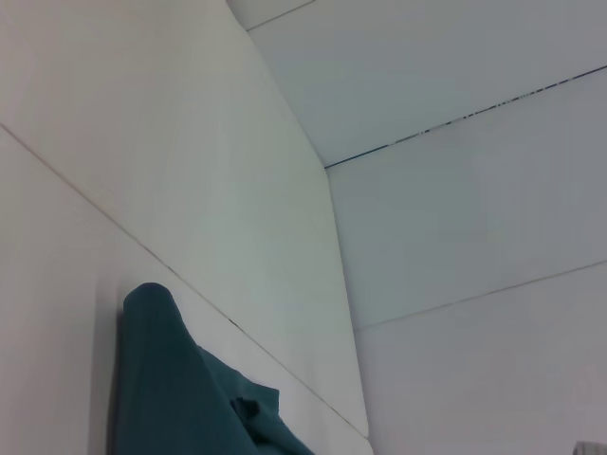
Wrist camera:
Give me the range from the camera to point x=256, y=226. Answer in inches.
around 28.0 in
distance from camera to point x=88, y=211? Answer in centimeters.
around 39.5 cm
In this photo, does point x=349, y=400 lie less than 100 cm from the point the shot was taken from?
yes
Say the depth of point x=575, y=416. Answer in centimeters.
around 80.9 cm
